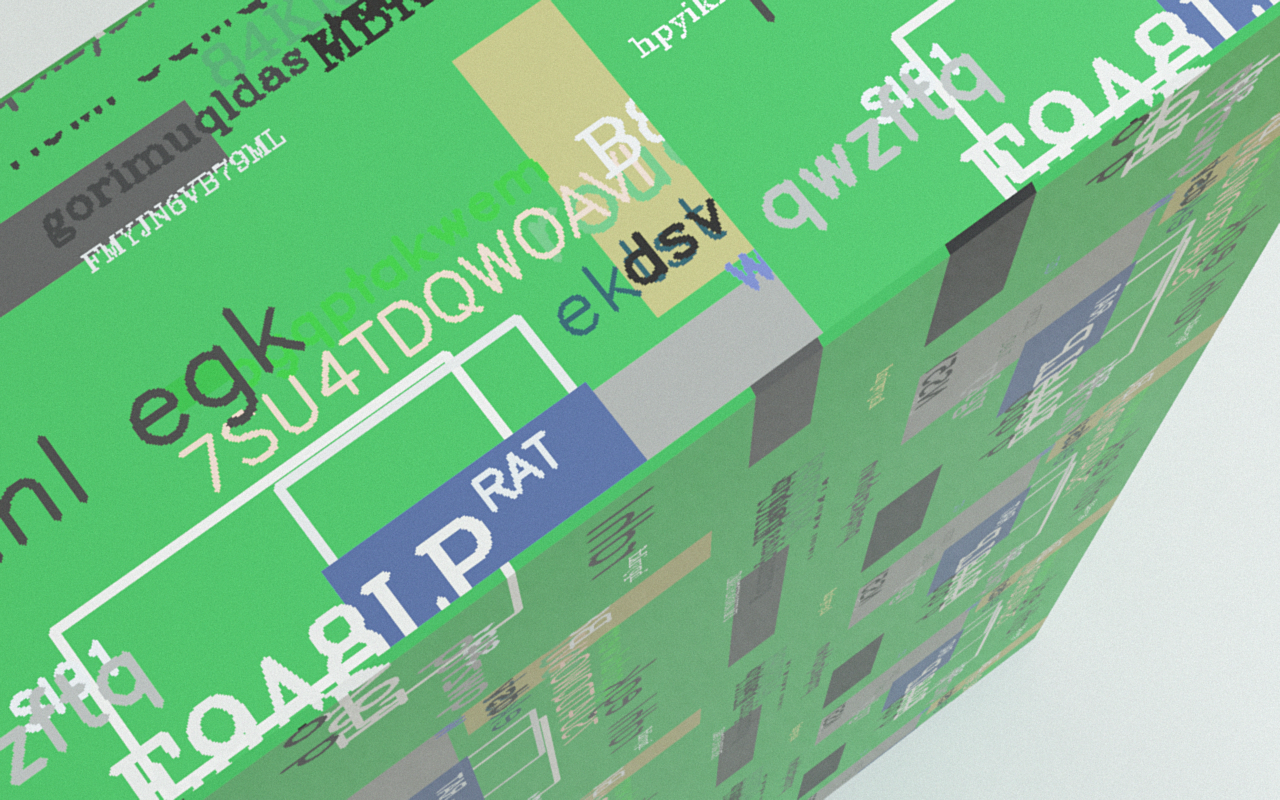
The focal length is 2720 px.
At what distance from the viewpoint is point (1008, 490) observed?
13.33 inches

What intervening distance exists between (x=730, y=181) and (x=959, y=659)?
0.25 metres

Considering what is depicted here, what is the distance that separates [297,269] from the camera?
21.6 centimetres

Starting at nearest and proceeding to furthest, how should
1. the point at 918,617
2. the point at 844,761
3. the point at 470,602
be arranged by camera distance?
the point at 470,602 < the point at 918,617 < the point at 844,761

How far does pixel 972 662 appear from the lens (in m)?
0.47

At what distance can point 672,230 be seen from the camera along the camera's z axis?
0.22m

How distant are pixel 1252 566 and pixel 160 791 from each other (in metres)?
0.35

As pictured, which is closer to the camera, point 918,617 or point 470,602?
point 470,602

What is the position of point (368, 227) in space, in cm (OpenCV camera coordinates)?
(-2.2, -1.4, 21.7)

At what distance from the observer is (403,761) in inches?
9.40

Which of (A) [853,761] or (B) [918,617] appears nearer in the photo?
(B) [918,617]

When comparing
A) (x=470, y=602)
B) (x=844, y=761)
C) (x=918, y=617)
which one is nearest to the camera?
(x=470, y=602)

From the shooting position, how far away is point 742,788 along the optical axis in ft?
1.34

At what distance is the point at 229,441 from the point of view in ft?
0.69

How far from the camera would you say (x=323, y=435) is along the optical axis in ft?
0.69

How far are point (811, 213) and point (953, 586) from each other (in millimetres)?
169

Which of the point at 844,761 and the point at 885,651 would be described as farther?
the point at 844,761

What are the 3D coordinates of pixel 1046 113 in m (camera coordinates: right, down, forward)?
(0.033, -0.023, 0.219)

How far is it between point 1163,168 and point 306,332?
0.261 ft

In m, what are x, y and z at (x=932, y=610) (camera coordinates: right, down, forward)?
(0.041, 0.030, 0.384)

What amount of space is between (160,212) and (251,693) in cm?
4.0

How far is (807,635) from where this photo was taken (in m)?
0.33

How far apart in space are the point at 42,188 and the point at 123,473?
2.5 cm
